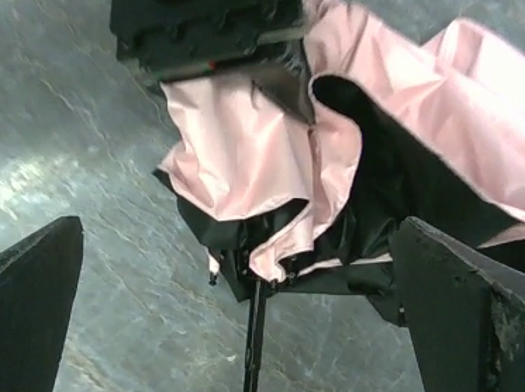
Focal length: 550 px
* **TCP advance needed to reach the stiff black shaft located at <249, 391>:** 0.7 centimetres
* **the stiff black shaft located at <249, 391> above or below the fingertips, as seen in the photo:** below
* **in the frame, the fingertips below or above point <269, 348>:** above
